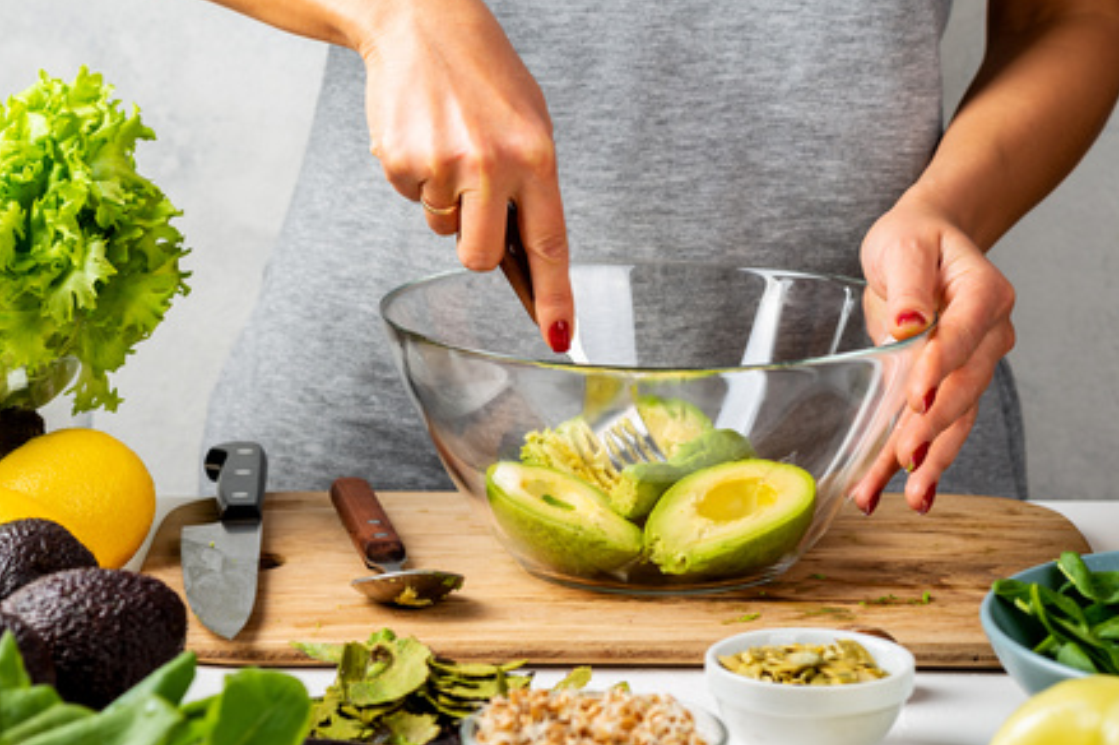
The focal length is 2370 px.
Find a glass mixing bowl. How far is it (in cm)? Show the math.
Location: (681, 381)
Edges: (416, 406), (890, 427)
Size in the image = √((890 - 416)² + (427 - 406)²) = 474 px
Physical size ≈ 21.8 cm
Distance = focal length · physical size / size in the image = 2370 · 21.8 / 474 = 109.0 cm
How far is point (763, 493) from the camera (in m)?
1.086
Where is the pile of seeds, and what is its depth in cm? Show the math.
Location: (587, 728)
Edges: (480, 725), (707, 743)
Size in the image = √((707 - 480)² + (743 - 725)²) = 228 px
Physical size ≈ 8.2 cm
Distance = focal length · physical size / size in the image = 2370 · 8.2 / 228 = 85.2 cm
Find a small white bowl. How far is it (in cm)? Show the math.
Location: (811, 708)
Edges: (714, 697), (903, 705)
Size in the image = √((903 - 714)² + (705 - 697)²) = 189 px
Physical size ≈ 7.4 cm
Distance = focal length · physical size / size in the image = 2370 · 7.4 / 189 = 92.8 cm
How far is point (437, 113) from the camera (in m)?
1.049
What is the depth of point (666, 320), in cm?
126.0
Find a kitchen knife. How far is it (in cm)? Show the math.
Location: (228, 539)
Edges: (215, 634), (240, 442)
Size in the image = √((240 - 215)² + (634 - 442)²) = 194 px
Physical size ≈ 9.2 cm
Distance = focal length · physical size / size in the image = 2370 · 9.2 / 194 = 112.4 cm
